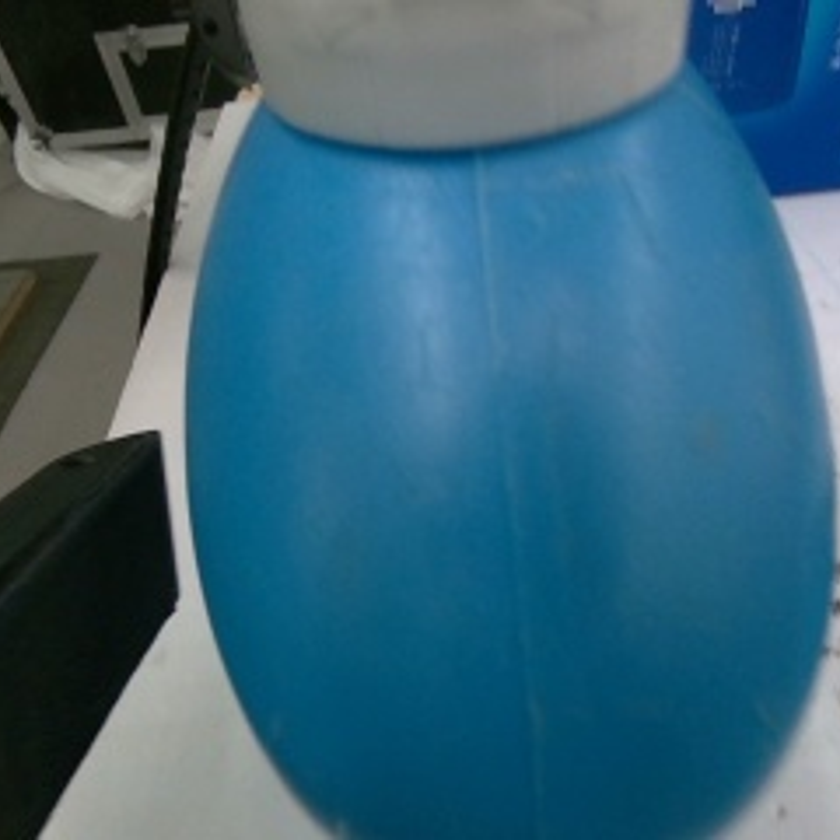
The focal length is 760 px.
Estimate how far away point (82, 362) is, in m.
1.402
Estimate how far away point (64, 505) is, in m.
0.075
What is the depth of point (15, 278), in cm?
159.6
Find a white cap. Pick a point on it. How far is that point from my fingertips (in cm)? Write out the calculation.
Where the fingertips would meet: pixel (507, 463), depth ≈ 11.2 cm
White cap: pixel (404, 75), depth ≈ 4.5 cm
Forward = object depth - fingertip depth = 4.5 - 11.2 = -6.7 cm
Right of the fingertips ≈ -1.1 cm
Down from the fingertips ≈ -2.7 cm
Straight-line distance = √(forward² + right² + down²) = √((-6.7)² + (-1.1)² + (-2.7)²) = 7.3 cm
